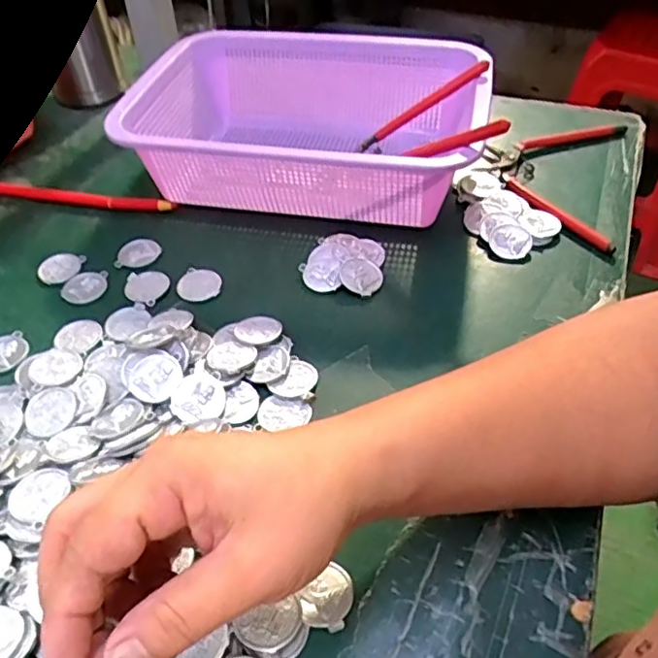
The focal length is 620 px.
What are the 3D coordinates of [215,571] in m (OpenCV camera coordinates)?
(-0.036, 0.077, 0.197)

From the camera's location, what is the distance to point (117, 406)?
0.341 meters

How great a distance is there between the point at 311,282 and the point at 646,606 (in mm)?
876

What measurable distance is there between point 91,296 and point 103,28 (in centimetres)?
31.4

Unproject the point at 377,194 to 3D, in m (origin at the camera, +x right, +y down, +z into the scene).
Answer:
(0.033, -0.093, 0.426)

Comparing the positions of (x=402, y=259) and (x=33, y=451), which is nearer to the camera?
(x=33, y=451)

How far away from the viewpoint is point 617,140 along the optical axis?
20.58 inches

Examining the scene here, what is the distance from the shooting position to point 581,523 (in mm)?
295

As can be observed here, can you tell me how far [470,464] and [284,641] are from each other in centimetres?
10.9

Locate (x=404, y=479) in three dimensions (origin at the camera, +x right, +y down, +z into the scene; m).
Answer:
(0.028, 0.057, 0.232)

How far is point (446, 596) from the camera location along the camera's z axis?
0.274 metres

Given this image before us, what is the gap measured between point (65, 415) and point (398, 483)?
205 millimetres

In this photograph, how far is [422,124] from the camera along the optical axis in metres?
0.533

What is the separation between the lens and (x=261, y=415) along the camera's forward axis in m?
0.344

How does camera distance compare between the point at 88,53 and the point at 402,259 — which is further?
the point at 88,53

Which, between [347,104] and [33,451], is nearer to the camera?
[33,451]

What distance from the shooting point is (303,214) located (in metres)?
0.461

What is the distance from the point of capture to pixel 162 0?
0.536 meters

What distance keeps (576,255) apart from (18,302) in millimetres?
385

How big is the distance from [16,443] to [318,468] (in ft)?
0.669

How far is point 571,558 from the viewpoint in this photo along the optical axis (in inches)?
11.21

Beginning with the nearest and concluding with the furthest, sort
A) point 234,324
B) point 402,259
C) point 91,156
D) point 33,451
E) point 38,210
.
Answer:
1. point 33,451
2. point 234,324
3. point 402,259
4. point 38,210
5. point 91,156

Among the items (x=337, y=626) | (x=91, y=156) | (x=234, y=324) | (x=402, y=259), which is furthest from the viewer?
(x=91, y=156)
